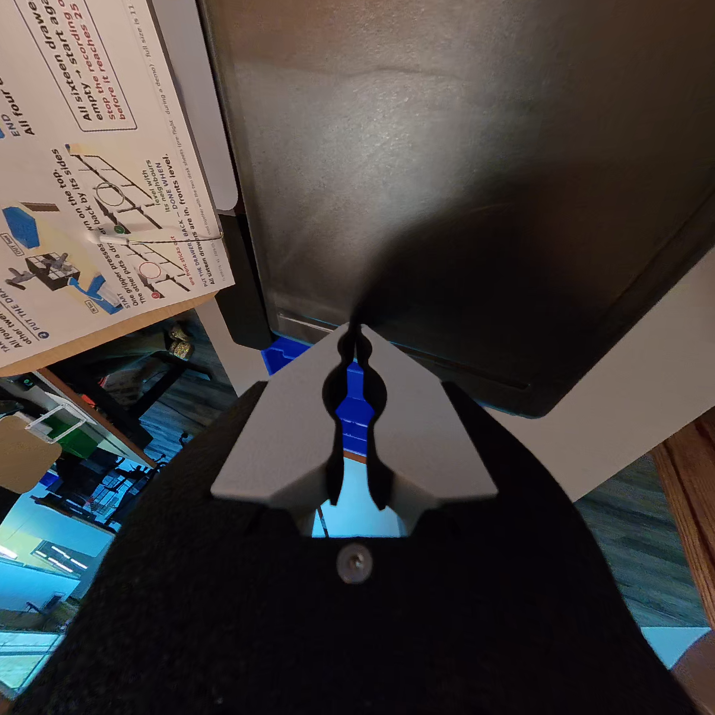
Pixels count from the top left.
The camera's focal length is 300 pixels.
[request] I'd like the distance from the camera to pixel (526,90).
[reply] 77 millimeters.
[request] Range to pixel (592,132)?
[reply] 77 millimeters.
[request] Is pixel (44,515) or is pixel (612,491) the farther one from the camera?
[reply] Pixel (44,515).
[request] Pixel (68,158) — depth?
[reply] 207 millimeters.
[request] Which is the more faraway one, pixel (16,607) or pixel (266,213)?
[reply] Pixel (16,607).
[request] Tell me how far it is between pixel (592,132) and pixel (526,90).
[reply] 20 millimeters.
